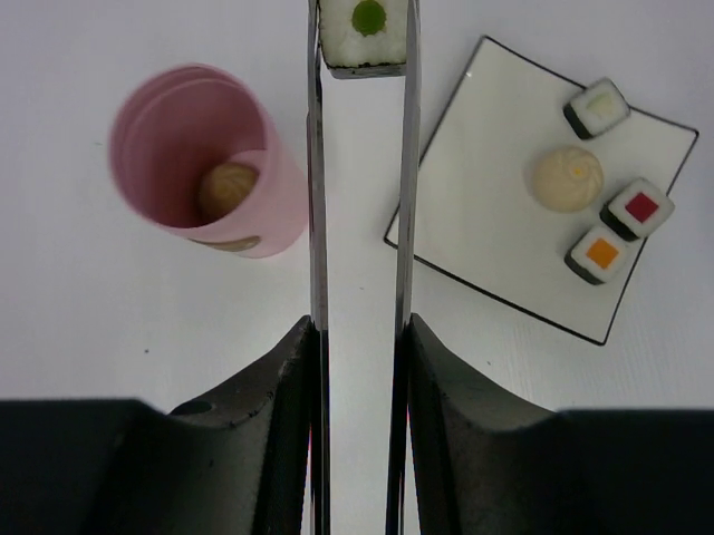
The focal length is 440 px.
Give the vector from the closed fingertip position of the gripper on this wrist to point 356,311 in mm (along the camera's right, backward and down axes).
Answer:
(-5, -257, 21)

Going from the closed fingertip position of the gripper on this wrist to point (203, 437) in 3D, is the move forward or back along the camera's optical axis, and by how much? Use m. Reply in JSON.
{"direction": "back", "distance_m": 0.109}

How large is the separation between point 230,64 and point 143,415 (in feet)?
1.529

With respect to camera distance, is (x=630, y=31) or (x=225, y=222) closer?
(x=225, y=222)

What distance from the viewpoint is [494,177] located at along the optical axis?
0.406 metres

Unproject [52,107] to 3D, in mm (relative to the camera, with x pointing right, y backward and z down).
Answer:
(-312, -435, -163)

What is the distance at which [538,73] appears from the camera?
15.96 inches

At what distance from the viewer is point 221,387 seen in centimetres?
8.5

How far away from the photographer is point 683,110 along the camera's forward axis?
0.410 metres

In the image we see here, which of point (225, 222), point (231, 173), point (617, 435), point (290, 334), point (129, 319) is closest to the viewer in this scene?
point (617, 435)

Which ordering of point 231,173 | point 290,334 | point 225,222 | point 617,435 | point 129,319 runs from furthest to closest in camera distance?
1. point 129,319
2. point 231,173
3. point 225,222
4. point 290,334
5. point 617,435

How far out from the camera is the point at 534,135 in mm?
406

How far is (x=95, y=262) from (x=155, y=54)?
0.217m

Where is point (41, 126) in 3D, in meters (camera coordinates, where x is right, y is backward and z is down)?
(-0.323, -0.434, -0.143)

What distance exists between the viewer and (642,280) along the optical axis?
399mm

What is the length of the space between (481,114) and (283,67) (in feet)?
0.649

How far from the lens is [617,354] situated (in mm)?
394

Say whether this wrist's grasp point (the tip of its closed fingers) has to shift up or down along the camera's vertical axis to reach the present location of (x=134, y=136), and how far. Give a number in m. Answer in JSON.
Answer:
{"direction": "up", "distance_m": 0.107}

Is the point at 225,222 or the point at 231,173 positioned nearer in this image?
the point at 225,222

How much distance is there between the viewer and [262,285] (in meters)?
0.412

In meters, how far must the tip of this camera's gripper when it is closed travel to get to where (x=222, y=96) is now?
0.226

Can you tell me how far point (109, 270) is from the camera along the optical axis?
419 mm

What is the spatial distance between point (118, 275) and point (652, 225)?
0.485 meters

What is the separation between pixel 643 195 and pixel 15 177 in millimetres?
590

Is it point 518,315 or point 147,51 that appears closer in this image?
point 518,315

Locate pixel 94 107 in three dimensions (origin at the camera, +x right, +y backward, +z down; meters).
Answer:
(-0.270, -0.434, -0.162)
